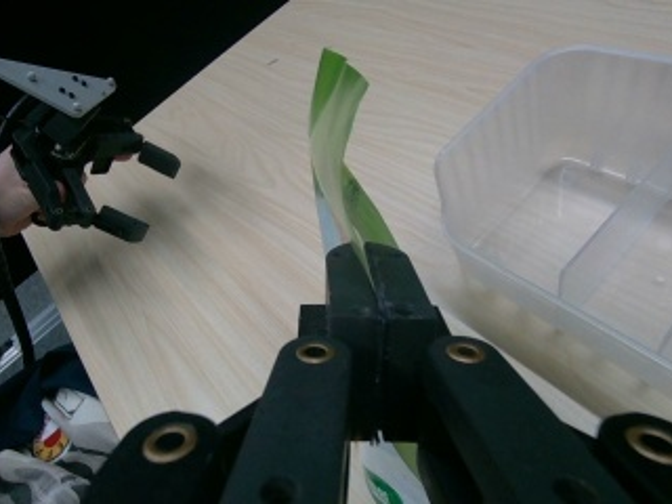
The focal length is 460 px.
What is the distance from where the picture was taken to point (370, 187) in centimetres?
40.5

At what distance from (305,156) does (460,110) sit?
0.15 meters

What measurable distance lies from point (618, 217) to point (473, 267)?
0.09m

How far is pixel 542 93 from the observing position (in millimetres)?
306

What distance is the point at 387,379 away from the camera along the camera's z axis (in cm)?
8.0

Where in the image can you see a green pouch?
(341, 158)

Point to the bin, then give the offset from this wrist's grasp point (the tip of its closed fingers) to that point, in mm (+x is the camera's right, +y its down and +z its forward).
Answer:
(511, 148), offset (115, -80, 204)

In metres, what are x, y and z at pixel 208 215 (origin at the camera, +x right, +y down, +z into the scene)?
(-0.129, -0.037, 0.458)

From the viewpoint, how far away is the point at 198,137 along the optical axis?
1.801 ft

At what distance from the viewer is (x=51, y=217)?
34.5 centimetres

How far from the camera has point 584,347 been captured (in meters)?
0.27

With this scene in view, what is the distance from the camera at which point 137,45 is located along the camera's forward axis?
1094 mm

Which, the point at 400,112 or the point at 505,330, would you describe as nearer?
the point at 505,330

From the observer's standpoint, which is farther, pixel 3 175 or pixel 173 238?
pixel 173 238

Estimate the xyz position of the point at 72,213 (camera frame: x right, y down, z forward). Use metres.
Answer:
(-0.212, -0.031, 0.359)

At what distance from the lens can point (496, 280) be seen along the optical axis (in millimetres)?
282

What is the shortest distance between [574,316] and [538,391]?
0.06 m

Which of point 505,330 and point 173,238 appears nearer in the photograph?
point 505,330

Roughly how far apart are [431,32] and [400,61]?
5.5 centimetres
